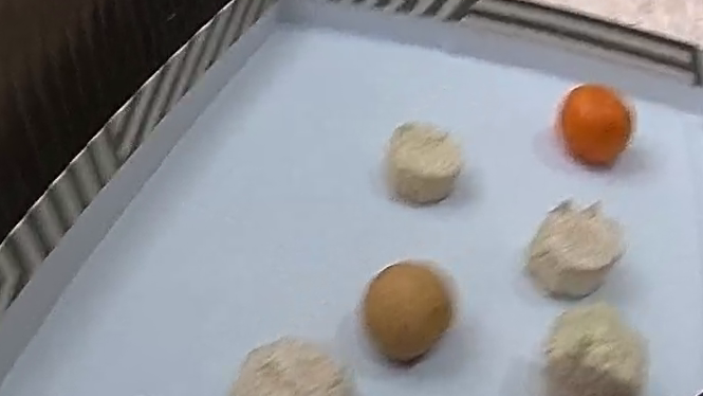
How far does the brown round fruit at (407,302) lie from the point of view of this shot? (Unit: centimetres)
17.4 centimetres
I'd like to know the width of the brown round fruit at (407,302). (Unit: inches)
1.1 inches
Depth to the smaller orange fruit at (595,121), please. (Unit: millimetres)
232 millimetres
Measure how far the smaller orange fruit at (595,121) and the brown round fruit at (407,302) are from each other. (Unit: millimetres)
119 millimetres
